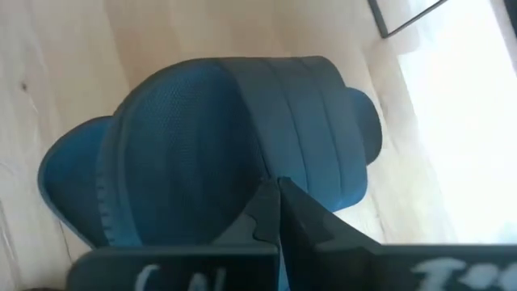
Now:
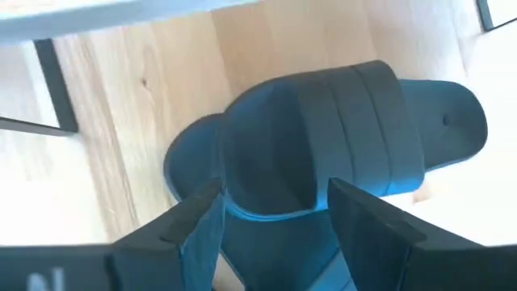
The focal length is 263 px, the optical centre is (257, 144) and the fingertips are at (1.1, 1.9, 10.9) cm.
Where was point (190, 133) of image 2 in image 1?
[76, 135]
